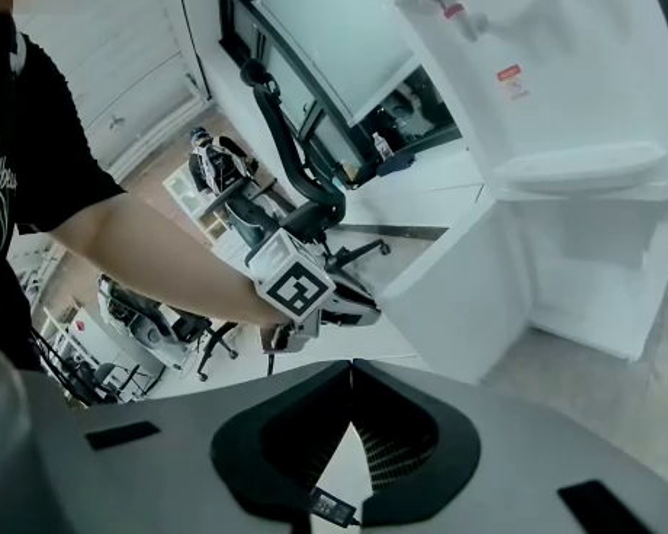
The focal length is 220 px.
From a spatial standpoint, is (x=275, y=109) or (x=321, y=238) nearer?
(x=275, y=109)

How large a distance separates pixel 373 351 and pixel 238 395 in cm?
76.6

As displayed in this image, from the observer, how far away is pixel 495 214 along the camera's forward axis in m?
0.31

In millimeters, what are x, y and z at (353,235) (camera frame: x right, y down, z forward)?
(161, -258, 1794)

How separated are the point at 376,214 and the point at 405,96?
0.74 metres

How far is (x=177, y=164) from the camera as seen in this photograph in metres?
2.71

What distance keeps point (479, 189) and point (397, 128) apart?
36.33 inches

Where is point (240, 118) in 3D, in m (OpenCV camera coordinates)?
(-1.208, -1.840, 2.320)

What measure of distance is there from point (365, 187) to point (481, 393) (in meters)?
1.35

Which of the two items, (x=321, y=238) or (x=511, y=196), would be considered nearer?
(x=511, y=196)

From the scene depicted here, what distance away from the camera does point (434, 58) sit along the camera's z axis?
0.21m

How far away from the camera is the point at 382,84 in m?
0.97

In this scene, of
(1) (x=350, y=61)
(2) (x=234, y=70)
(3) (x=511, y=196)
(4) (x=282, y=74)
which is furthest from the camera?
(2) (x=234, y=70)

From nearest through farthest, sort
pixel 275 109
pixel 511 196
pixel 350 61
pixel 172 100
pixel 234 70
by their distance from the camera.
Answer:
pixel 511 196
pixel 275 109
pixel 350 61
pixel 234 70
pixel 172 100

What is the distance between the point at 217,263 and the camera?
0.849ft

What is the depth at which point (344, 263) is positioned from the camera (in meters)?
1.30

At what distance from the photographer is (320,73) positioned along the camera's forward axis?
4.008ft

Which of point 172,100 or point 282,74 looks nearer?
point 282,74

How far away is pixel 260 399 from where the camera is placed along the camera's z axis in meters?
0.07

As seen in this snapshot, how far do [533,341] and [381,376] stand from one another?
0.58 m

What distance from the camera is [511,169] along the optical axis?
24.0cm

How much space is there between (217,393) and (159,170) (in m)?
3.91

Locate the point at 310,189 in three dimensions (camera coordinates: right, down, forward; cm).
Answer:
(-10.7, -33.6, 91.9)
